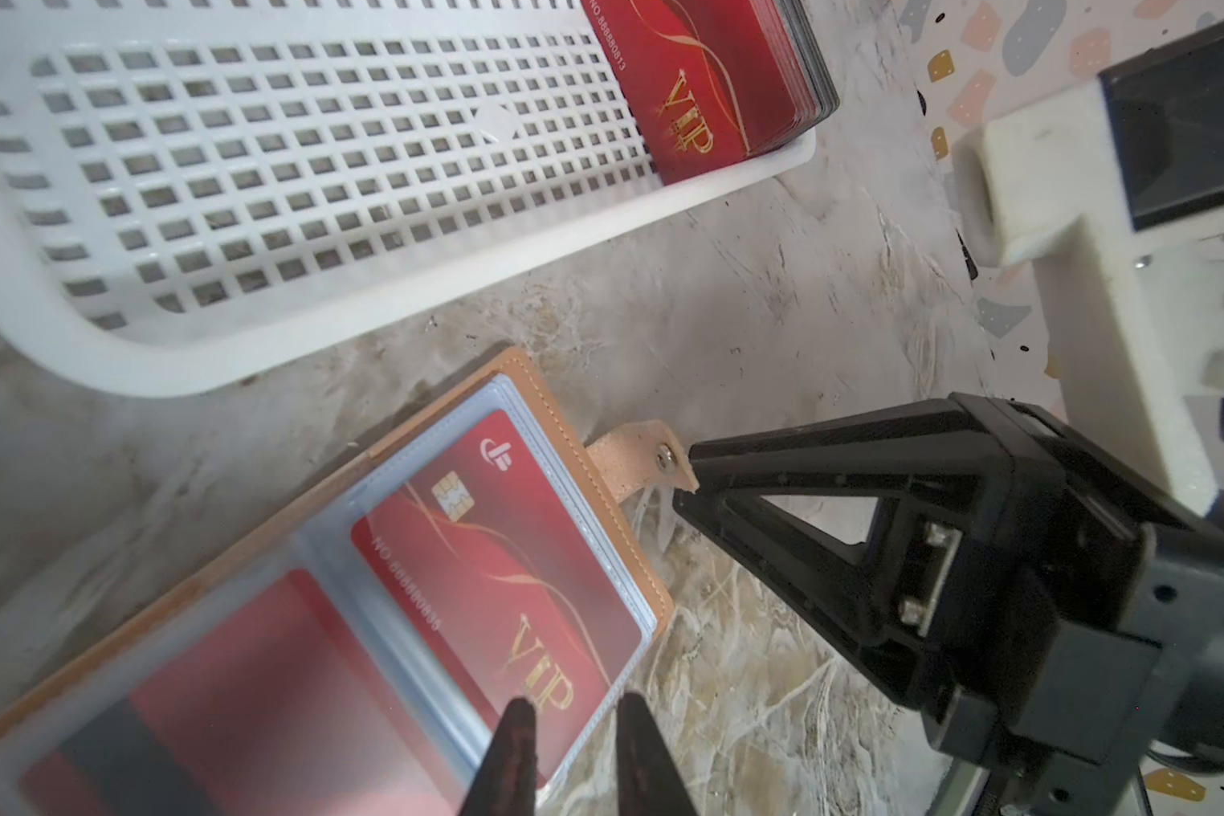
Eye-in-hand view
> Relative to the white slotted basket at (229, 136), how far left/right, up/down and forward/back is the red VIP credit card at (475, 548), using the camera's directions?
Right by 5.7 cm / down by 9.7 cm / forward by 1.3 cm.
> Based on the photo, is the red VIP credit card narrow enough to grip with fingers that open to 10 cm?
Yes.
